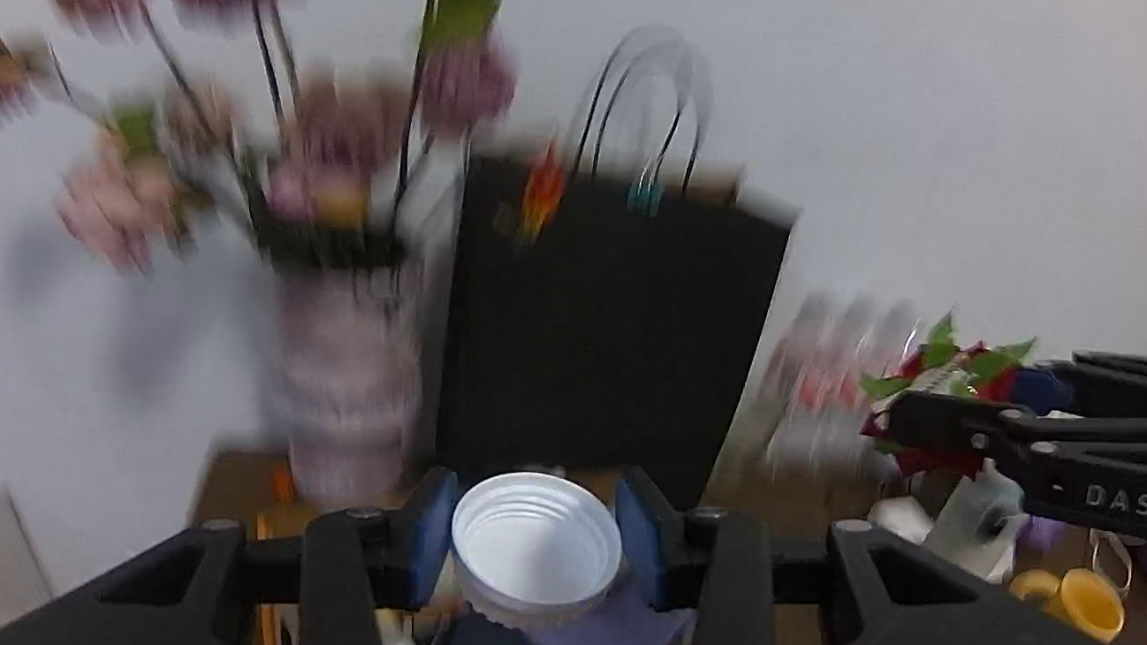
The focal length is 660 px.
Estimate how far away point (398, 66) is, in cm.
50.3
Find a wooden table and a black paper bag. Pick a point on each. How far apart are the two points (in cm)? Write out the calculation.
Wooden table: pixel (237, 481), depth ≈ 57.0 cm
Black paper bag: pixel (612, 331), depth ≈ 53.0 cm
Offset across the image ≈ 37.6 cm
Depth offset = 57.0 − 53.0 = 4.0 cm
Distance = √(offset across the image² + depth offset²) = √(37.6² + 4.0²) = 37.8 cm
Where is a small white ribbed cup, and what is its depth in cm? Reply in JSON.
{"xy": [537, 557], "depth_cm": 13.2}
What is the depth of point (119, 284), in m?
0.551
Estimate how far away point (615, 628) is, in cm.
48.1
